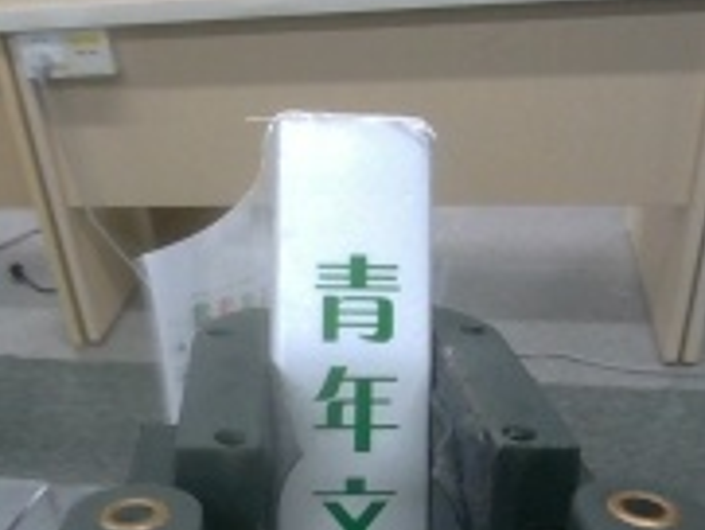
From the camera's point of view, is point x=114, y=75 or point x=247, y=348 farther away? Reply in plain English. Between point x=247, y=348 and point x=114, y=75, the object deeper in the scene is point x=114, y=75.
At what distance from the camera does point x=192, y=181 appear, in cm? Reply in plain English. From the lens, point x=192, y=181 is about 158 centimeters away.
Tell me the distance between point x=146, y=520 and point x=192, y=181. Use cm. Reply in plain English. The real-world distance between point x=146, y=520 and point x=192, y=181 is approximately 156 centimeters.
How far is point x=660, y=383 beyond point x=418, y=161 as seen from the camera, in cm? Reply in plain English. From the viewpoint, point x=660, y=383 is farther than point x=418, y=161 by approximately 151 centimeters.
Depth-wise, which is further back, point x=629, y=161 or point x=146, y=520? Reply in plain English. Of point x=629, y=161 and point x=146, y=520, the one with the larger depth is point x=629, y=161.
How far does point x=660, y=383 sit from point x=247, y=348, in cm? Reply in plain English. The distance from point x=247, y=348 to point x=660, y=383 is 163 centimeters.
